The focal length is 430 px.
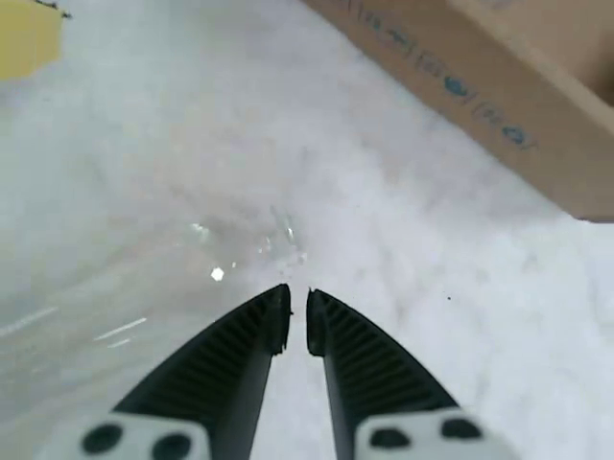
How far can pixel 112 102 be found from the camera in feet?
0.494

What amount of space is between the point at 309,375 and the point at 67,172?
110mm

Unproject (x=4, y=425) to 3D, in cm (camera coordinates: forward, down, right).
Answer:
(15.1, 6.9, -11.0)

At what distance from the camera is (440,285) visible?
0.509 ft

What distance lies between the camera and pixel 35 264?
0.151m

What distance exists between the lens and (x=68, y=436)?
0.072m

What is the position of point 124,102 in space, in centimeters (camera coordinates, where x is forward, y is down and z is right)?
(15.1, -4.5, -6.6)

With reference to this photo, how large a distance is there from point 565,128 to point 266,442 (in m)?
0.138

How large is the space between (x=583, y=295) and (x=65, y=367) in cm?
18.7

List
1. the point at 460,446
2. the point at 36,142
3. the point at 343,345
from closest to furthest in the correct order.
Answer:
the point at 460,446 < the point at 343,345 < the point at 36,142

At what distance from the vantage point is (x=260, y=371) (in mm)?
109

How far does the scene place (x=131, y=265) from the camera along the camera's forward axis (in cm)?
15.3

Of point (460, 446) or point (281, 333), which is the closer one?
point (460, 446)

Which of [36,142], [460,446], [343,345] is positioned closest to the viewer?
[460,446]

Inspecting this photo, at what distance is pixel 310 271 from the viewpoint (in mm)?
154

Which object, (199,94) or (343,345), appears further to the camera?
(199,94)

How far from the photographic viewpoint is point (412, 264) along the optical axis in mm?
154

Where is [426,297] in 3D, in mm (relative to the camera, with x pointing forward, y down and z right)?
(155, 24, 40)

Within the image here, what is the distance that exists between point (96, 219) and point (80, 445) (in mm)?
96

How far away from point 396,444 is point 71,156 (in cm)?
13.9

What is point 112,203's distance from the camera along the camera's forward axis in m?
0.151

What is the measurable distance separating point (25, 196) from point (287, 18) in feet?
0.361

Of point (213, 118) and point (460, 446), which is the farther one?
point (213, 118)
